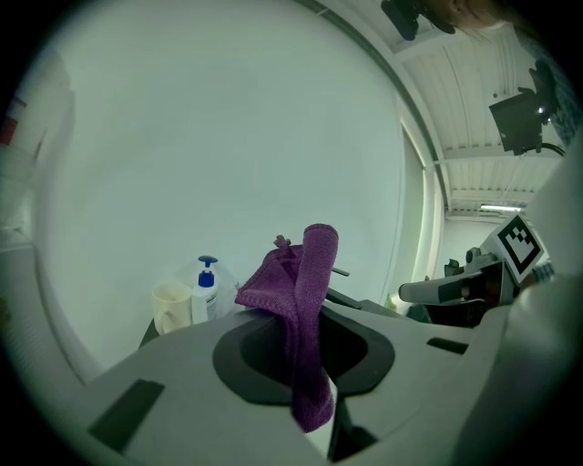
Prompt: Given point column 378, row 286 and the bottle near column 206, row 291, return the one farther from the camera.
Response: point column 378, row 286

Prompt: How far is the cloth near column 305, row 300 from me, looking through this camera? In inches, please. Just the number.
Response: 3.2

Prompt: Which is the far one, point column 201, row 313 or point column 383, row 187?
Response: point column 383, row 187

